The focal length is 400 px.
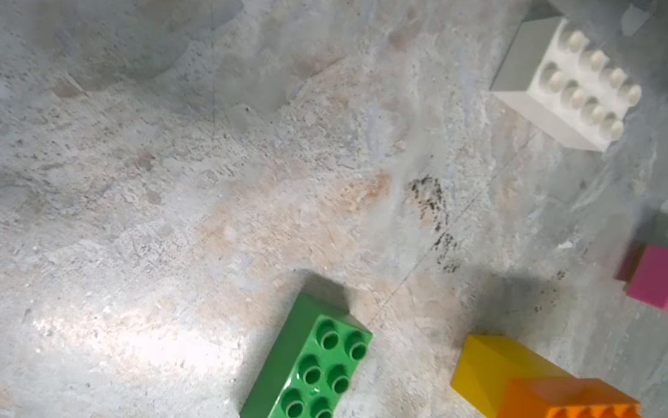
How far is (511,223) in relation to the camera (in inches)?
9.68

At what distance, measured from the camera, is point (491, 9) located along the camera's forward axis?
8.00 inches

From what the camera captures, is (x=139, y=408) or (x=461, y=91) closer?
(x=139, y=408)

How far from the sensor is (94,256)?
0.448ft

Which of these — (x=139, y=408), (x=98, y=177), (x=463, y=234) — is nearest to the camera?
(x=98, y=177)

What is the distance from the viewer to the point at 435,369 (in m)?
0.246

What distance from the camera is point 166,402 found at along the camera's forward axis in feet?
0.545

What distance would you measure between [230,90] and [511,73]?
0.130 m

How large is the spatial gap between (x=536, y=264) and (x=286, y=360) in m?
0.161

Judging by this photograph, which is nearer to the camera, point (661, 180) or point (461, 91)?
point (461, 91)

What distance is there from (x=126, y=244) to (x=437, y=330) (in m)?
0.172

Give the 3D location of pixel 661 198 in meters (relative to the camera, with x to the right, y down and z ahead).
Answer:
(0.194, -0.006, 0.306)

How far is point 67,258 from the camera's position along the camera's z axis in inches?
5.18

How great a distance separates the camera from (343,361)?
0.185 meters

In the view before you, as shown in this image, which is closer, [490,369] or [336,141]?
[336,141]

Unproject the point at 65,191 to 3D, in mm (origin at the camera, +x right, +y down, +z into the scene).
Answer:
(-95, -6, 127)

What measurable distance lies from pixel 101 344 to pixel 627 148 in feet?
0.973

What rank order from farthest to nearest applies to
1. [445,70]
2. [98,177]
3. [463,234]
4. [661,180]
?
[661,180], [463,234], [445,70], [98,177]

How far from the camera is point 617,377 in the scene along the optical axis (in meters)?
0.342

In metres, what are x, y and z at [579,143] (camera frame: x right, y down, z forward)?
(0.116, -0.030, 0.235)

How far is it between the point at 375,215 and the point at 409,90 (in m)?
0.054

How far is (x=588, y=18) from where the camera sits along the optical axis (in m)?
0.234

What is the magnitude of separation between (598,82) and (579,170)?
5.6 cm
